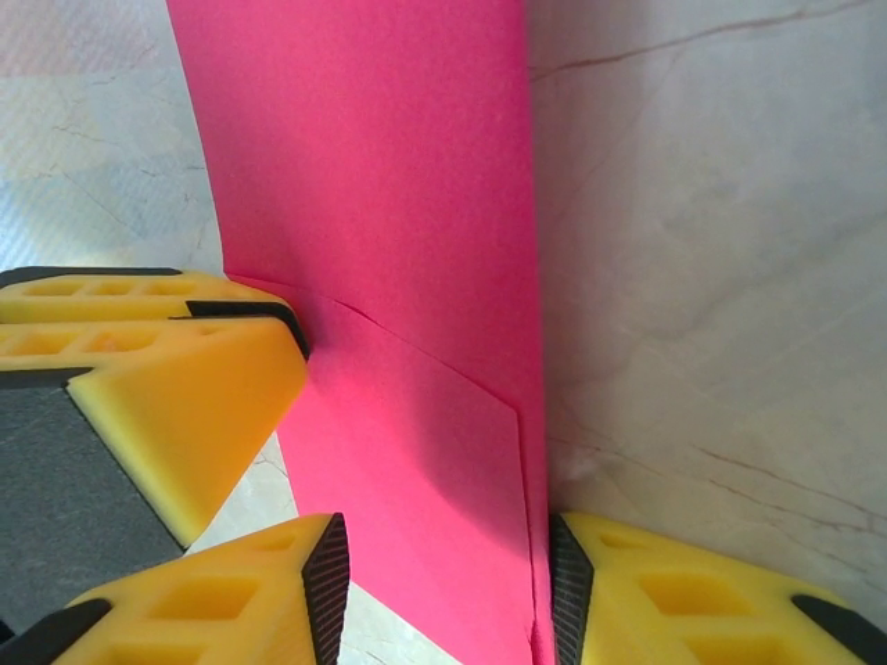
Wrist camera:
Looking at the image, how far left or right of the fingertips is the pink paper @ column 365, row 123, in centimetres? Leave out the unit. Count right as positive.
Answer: -1.3
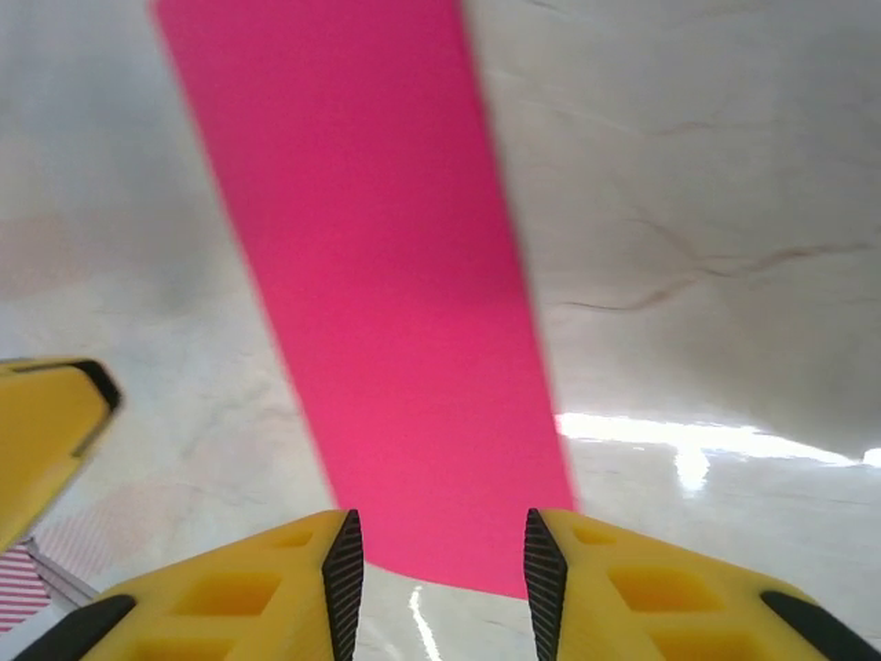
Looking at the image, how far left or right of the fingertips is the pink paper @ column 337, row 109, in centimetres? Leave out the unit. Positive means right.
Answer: -2.6
